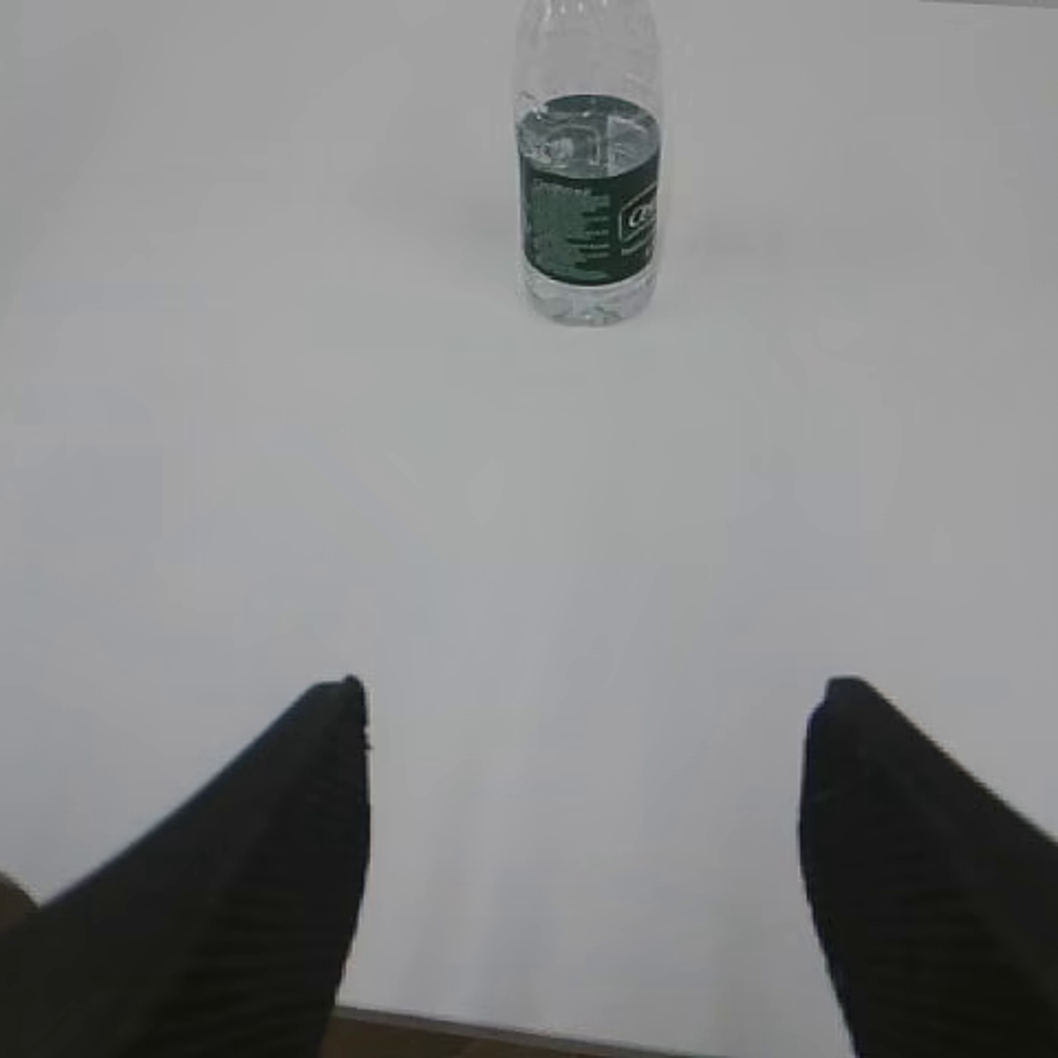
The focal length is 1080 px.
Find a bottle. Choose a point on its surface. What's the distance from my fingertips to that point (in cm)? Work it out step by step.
Where the fingertips would meet: at (580, 716), depth ~ 12.1 cm
Bottle: at (587, 177), depth ~ 42.2 cm
Forward = object depth - fingertip depth = 42.2 - 12.1 = 30.1 cm
Right of the fingertips ~ 0.0 cm
Down from the fingertips ~ -14.7 cm
Distance = sqrt(forward**2 + right**2 + down**2) = sqrt(30.1**2 + 0.0**2 + (-14.7)**2) = 33.5 cm
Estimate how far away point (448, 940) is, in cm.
32.1
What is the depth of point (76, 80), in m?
0.602
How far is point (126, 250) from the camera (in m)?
0.514
